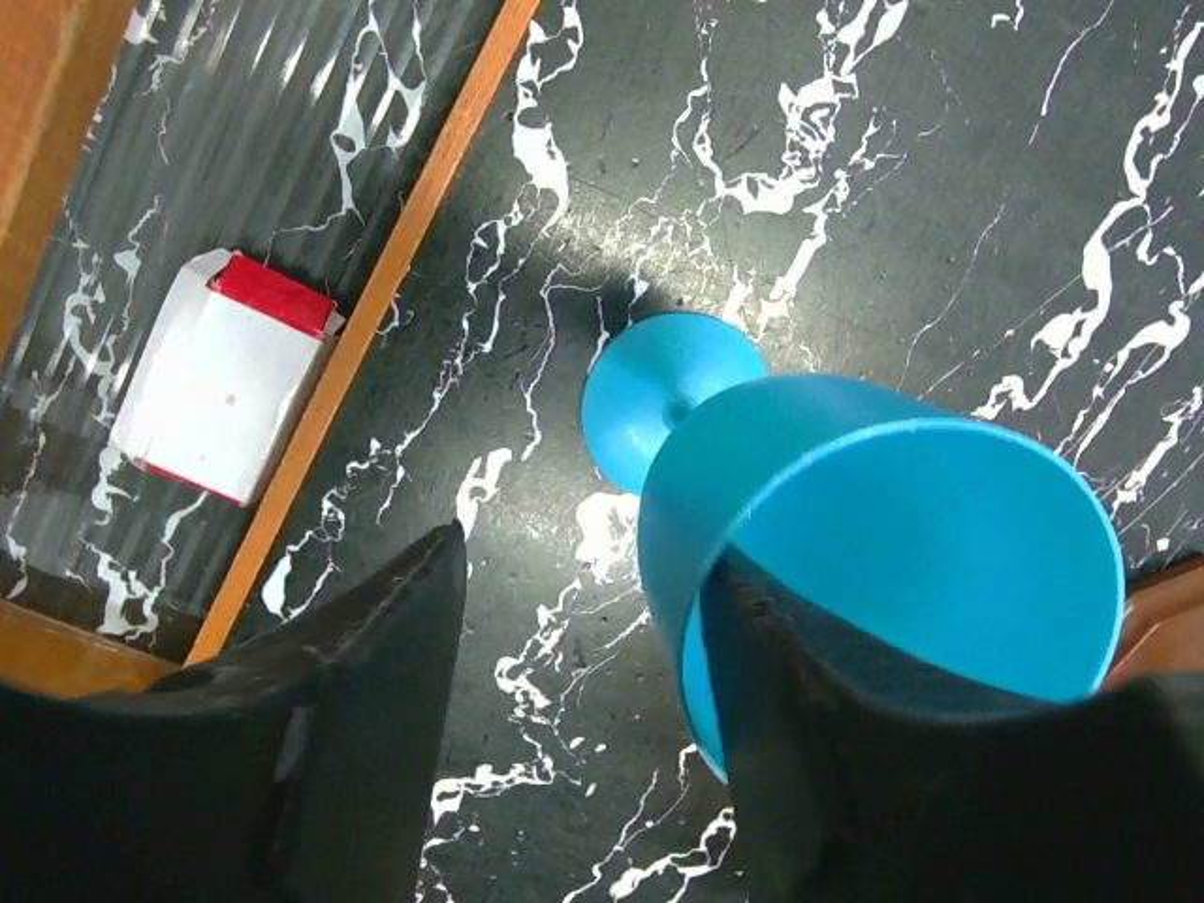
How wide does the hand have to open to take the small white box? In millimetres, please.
~51 mm
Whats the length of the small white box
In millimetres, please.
~77 mm
